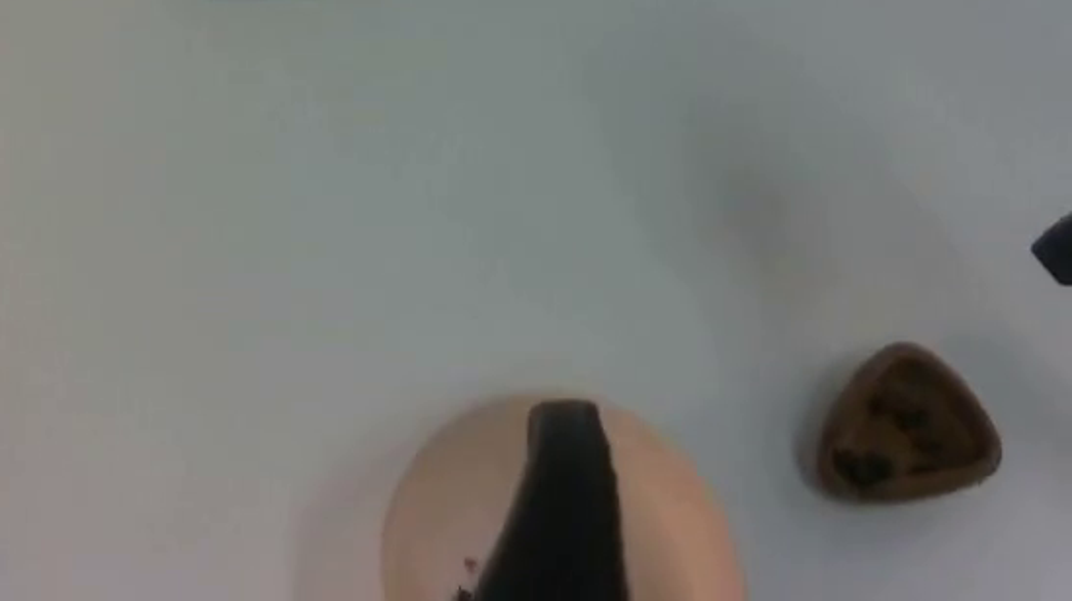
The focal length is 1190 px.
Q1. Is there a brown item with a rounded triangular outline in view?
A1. Yes, there is a brown item shaped like a rounded triangle.

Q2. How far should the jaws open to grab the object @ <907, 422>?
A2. 85 mm

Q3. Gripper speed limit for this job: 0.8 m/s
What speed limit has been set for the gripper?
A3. 0.8 m/s

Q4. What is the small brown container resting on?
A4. It is resting on a pale, whitish-grey surface.

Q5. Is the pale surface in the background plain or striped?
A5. Plain

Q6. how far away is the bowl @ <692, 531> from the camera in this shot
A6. 495 mm

